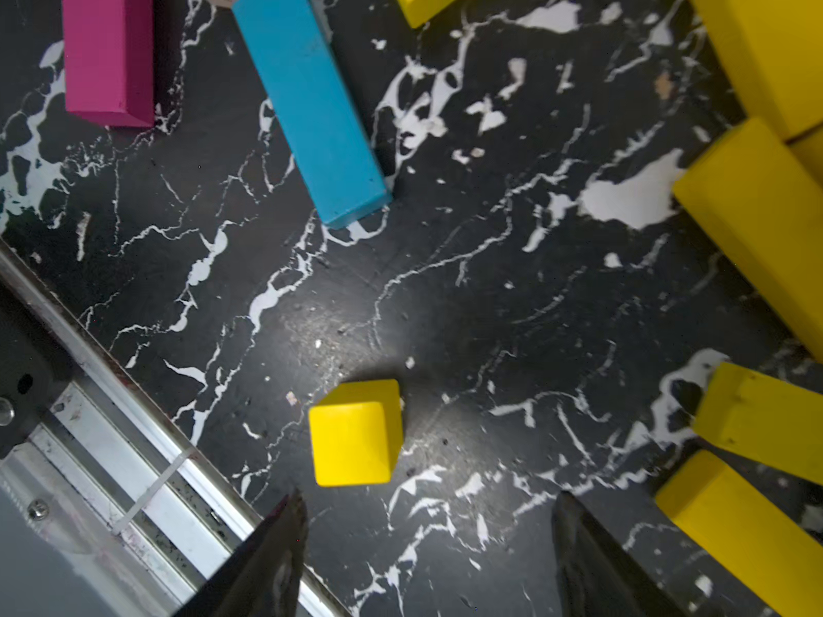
Would you say the yellow cube @ [357, 420] is less than 3 in from the gripper's fingertips? Reply YES or NO.

YES

